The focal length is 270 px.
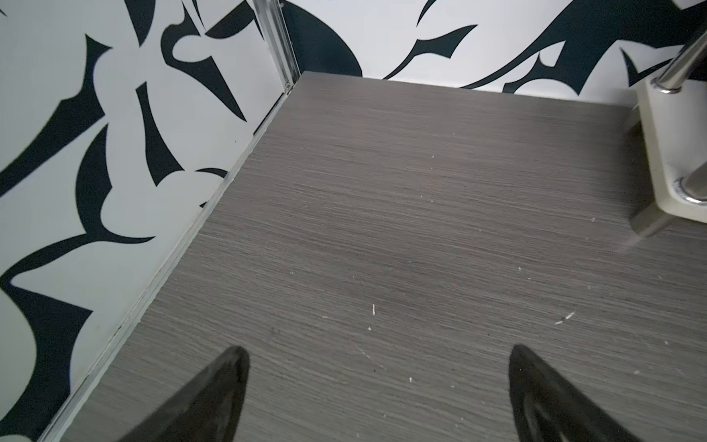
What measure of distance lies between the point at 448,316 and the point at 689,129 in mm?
324

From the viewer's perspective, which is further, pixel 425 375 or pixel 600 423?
pixel 425 375

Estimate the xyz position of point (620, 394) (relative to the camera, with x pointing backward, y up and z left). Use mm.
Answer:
(-216, -138, -227)

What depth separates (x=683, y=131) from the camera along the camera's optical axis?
0.257m

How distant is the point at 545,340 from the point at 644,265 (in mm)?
141

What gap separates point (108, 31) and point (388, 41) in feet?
1.232

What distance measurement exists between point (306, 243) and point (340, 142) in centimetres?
16.6

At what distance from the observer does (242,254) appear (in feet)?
1.116

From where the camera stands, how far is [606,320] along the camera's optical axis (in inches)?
9.58

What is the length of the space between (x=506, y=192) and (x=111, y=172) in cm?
47.2

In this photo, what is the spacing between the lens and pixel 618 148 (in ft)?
1.101

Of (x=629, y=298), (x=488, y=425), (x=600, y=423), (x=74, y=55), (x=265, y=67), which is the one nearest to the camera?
(x=600, y=423)

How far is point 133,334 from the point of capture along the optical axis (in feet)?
1.015

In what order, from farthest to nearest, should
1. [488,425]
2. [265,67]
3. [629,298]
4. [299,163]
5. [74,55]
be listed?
[265,67]
[299,163]
[74,55]
[629,298]
[488,425]

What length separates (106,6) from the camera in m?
0.290

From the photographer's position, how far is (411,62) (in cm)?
47.3

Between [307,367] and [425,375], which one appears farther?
[307,367]

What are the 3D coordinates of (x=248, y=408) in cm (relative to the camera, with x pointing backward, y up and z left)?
(-25.8, -15.7, 9.3)

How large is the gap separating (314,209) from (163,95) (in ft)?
0.779

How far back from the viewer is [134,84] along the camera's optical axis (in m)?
0.328

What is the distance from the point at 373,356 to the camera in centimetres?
26.1

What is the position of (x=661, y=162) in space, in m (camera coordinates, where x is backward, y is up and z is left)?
(-0.245, 0.055, -0.313)

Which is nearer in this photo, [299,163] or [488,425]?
[488,425]
